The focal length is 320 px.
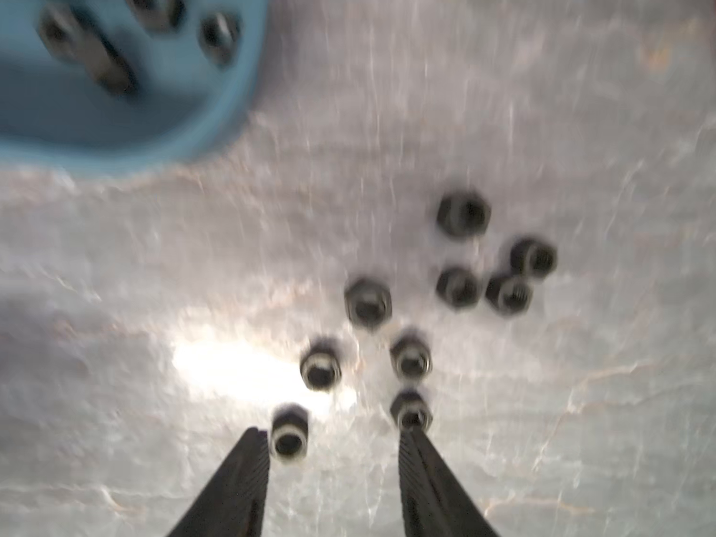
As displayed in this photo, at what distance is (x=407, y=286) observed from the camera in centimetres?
18.6

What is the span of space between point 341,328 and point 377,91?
0.393 feet

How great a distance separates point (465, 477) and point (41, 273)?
0.874ft

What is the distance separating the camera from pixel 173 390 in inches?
6.61

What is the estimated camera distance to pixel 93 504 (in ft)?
0.552

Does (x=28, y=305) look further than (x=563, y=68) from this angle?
No

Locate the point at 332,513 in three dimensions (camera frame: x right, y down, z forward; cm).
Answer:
(-1.6, 14.1, 19.8)

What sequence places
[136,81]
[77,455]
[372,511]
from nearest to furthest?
1. [136,81]
2. [77,455]
3. [372,511]

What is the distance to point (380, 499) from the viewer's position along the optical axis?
203 millimetres

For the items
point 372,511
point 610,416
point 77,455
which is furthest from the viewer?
point 610,416

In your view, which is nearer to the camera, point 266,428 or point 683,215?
point 266,428

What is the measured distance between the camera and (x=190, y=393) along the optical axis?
170mm

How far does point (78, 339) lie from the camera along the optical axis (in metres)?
0.155

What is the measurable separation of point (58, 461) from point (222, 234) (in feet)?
0.489

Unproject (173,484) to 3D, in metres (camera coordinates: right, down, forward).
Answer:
(-0.107, 0.116, 0.176)

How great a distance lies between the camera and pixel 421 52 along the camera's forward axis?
0.554ft

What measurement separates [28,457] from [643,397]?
1.228 feet

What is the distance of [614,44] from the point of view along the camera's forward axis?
19.0cm

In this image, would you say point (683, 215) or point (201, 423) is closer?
point (201, 423)

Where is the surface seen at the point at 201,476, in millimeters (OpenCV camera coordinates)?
(-91, 113, 178)

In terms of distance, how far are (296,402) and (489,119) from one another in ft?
0.599

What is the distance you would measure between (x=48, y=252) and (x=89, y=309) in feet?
0.105

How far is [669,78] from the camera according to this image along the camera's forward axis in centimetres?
19.9
